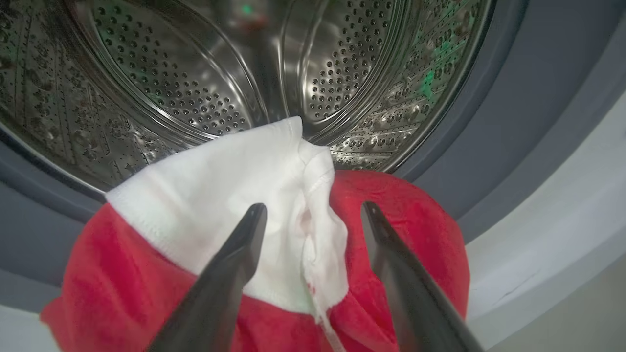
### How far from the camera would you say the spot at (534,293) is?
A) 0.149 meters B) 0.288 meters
A

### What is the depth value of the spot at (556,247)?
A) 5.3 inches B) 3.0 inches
A

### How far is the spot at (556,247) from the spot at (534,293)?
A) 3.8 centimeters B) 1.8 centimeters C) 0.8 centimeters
A

